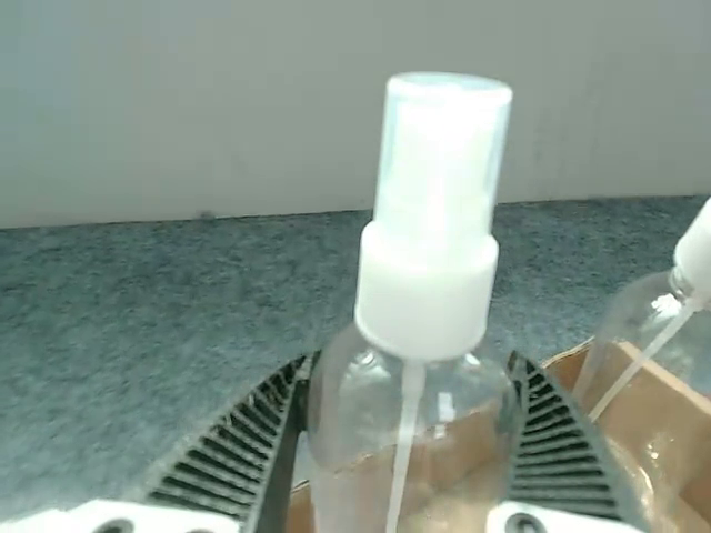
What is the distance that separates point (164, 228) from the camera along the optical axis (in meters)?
0.32

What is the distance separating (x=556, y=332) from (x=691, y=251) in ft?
0.47

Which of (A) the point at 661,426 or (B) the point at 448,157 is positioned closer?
(B) the point at 448,157

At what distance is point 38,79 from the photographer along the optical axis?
26.8 centimetres

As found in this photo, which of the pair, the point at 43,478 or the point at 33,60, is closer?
the point at 43,478

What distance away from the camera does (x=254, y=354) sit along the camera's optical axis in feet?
0.79

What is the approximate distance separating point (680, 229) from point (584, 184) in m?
0.07

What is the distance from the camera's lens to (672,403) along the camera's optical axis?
0.15m

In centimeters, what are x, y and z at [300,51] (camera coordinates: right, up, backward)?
(-3.7, 11.9, -27.6)

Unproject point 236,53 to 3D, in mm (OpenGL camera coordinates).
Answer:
(-72, 116, -273)

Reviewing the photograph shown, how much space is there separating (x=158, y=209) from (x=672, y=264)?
12.68 inches

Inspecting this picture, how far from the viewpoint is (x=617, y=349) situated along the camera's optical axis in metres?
0.15

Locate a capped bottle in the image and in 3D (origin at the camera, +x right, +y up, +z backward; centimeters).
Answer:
(413, 422), at (0.8, -2.6, -8.5)

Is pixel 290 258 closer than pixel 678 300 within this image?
No

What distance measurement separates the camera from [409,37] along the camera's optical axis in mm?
279

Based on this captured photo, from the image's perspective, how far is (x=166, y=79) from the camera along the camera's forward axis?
0.28 metres

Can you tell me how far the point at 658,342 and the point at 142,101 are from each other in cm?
27.7

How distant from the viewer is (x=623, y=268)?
11.77 inches
